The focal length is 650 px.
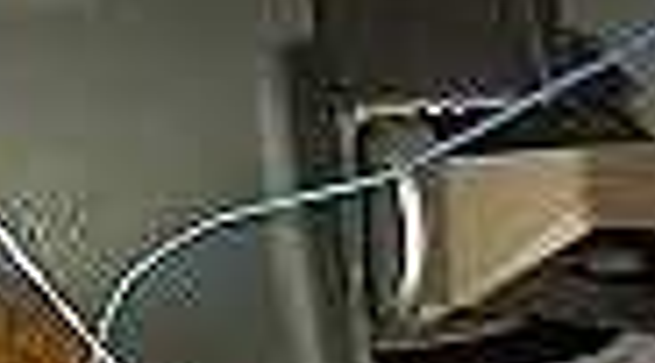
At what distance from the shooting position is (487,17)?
508 millimetres

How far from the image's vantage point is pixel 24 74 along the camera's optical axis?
37.0cm

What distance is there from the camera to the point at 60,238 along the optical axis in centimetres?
36.8

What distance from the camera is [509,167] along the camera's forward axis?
286 mm

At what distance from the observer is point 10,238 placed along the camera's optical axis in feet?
1.163

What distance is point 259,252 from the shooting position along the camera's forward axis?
1.275 ft

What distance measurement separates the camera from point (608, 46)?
50.9 centimetres

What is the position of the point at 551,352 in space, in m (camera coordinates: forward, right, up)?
(0.441, 0.152, -0.117)

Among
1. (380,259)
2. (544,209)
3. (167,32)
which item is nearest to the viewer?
(544,209)

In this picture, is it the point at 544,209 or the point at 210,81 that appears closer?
the point at 544,209

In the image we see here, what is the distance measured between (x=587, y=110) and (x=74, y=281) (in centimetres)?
31.9

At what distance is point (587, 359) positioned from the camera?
433 millimetres

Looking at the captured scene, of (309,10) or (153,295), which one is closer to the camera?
(153,295)

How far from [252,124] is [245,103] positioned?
0.046 feet

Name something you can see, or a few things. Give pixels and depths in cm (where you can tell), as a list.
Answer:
- blue cable (224, 217)
- grey robot body panel (153, 174): 38.9 cm

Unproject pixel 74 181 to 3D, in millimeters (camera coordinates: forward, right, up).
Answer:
(375, -150, 0)

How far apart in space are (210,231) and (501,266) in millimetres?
175

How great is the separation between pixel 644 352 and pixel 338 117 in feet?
0.968
